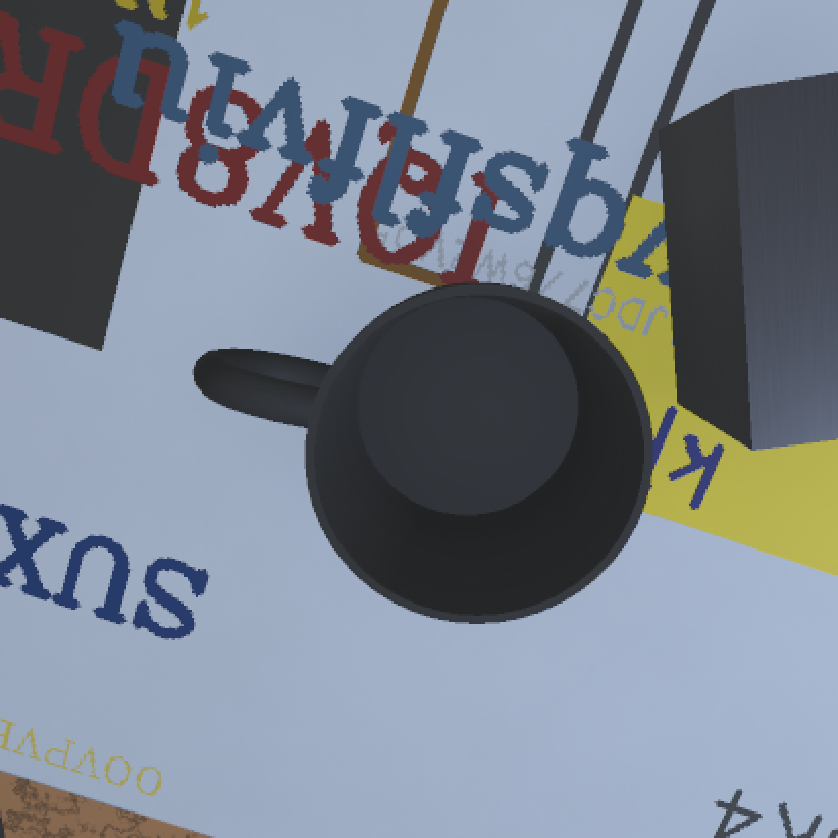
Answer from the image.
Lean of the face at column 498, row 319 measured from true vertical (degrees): 90°
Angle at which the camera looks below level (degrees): 80°
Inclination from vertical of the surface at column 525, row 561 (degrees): 2°
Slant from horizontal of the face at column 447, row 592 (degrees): 89°
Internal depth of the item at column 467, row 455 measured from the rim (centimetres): 6.9 cm
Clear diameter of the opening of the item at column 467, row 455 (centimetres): 7.1 cm
